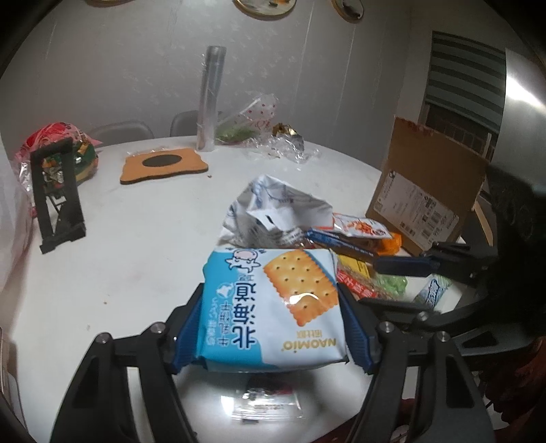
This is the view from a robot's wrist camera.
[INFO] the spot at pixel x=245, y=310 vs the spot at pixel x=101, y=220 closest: the spot at pixel x=245, y=310
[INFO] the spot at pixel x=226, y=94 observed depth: 964 mm
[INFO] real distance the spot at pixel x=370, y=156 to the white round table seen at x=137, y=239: 2032 mm
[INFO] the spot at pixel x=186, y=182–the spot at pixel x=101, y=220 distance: 165 mm
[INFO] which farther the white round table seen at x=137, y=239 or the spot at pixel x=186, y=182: the spot at pixel x=186, y=182
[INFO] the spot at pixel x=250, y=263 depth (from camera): 110 mm
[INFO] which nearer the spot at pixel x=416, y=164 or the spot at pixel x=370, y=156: the spot at pixel x=416, y=164
